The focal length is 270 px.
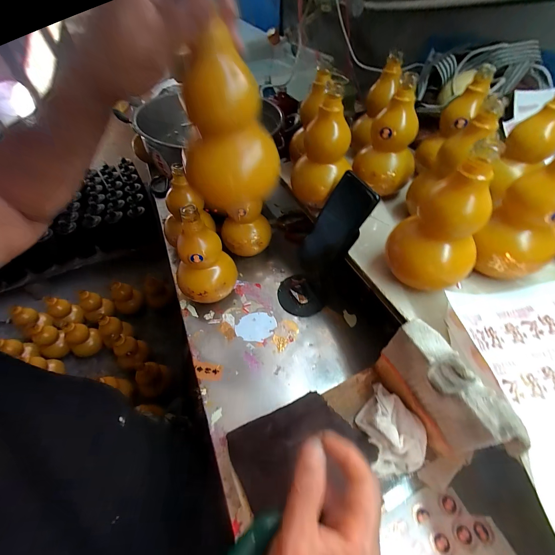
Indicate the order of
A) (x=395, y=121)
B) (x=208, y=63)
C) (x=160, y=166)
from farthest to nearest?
(x=160, y=166), (x=395, y=121), (x=208, y=63)

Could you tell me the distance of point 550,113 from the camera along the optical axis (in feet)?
1.24

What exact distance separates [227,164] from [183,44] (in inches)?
3.77

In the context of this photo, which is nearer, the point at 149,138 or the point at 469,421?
the point at 469,421

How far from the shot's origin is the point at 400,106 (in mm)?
404

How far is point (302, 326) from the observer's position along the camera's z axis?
1.573ft

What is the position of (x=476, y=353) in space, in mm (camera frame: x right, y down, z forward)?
(226, 86, 310)

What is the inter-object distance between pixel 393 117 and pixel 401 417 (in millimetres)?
422

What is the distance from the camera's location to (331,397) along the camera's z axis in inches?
14.79

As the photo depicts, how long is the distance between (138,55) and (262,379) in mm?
397

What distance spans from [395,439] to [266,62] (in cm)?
113.2

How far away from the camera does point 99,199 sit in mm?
1224

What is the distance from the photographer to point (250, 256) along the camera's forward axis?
22.44 inches

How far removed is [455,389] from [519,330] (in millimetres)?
134

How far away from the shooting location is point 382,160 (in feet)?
1.47

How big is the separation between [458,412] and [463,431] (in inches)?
0.75

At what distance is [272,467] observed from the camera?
12.04 inches

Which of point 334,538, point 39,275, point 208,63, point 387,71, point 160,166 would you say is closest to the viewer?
point 334,538

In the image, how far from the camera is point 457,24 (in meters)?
0.69

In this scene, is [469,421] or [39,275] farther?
[39,275]

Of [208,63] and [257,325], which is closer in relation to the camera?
[208,63]

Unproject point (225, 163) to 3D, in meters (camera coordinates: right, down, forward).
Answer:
(-0.052, -0.113, 0.272)

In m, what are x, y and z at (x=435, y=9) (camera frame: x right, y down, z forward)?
(0.416, -0.709, 0.722)
